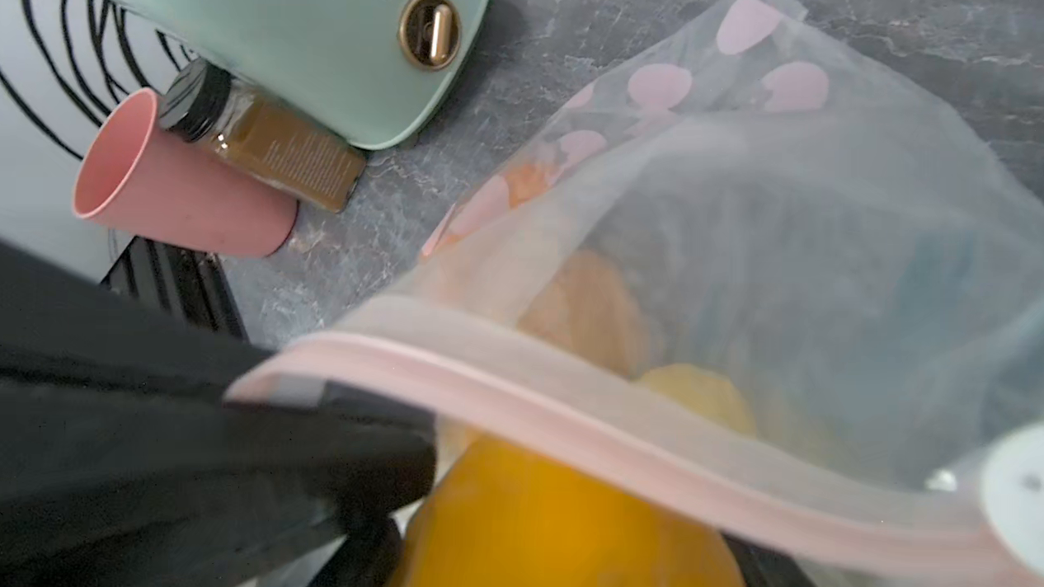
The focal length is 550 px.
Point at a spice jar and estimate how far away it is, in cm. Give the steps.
Location: (216, 111)
Endpoints: (243, 170), (279, 102)
Size in the image = √((279 − 243)² + (170 − 102)²) = 77 px
True size ≈ 4.1 cm
Depth = focal length × true size / size in the image = 550 × 4.1 / 77 = 29.3 cm
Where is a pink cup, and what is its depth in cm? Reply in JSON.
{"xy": [155, 187], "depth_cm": 30.4}
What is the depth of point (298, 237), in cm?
37.9
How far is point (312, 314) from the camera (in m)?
0.343
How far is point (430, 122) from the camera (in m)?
0.351
